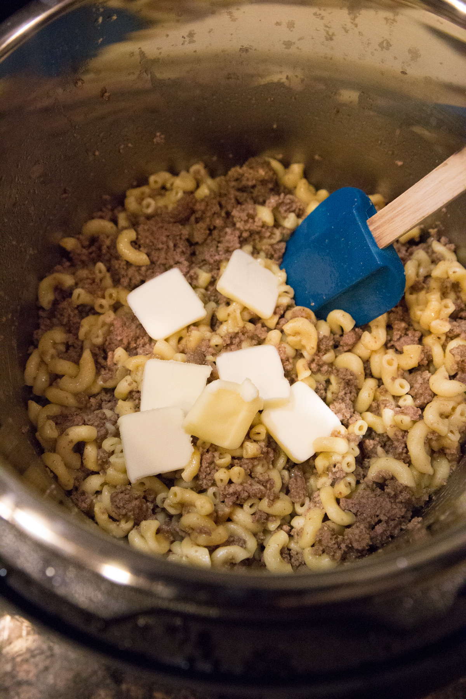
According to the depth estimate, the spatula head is 0.335 metres from the camera.
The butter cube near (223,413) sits 0.292 metres from the camera.
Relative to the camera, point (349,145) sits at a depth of 0.366 metres.
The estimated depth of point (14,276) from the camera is 0.326 metres.
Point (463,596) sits 0.222 metres from the camera.
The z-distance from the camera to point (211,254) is 0.363 metres.
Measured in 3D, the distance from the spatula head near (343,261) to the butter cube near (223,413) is 0.108 metres.
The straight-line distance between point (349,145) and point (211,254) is 0.103 metres.
